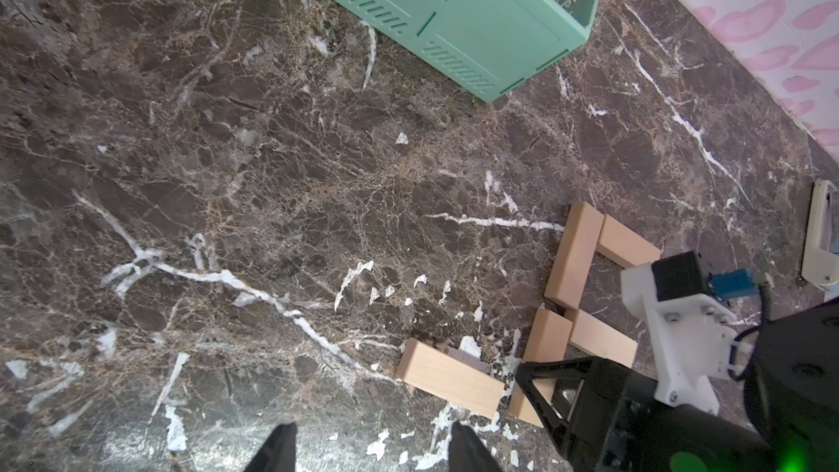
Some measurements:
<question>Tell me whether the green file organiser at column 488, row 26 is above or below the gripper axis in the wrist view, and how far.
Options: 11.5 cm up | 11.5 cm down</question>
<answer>11.5 cm up</answer>
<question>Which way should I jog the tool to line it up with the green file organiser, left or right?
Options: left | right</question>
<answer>right</answer>
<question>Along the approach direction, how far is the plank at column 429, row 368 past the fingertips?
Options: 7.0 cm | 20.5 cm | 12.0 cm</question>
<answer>12.0 cm</answer>
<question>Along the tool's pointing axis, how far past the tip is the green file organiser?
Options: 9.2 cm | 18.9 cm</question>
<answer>18.9 cm</answer>
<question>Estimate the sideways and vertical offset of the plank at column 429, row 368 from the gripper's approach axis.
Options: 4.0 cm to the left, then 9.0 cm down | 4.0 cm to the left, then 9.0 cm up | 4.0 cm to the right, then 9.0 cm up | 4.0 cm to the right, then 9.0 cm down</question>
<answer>4.0 cm to the right, then 9.0 cm down</answer>
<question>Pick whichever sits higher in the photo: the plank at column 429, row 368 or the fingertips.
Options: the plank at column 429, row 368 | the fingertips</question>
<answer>the plank at column 429, row 368</answer>
